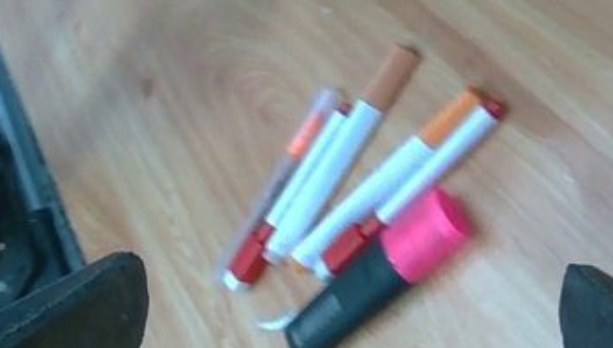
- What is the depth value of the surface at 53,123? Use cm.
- about 60.2 cm
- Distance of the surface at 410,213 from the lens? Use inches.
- about 12.3 in
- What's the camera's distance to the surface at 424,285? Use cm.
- about 31.5 cm
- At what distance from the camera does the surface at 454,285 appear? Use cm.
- about 30.5 cm
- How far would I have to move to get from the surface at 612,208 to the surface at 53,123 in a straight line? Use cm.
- about 45.7 cm
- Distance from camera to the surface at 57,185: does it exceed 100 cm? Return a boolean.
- false
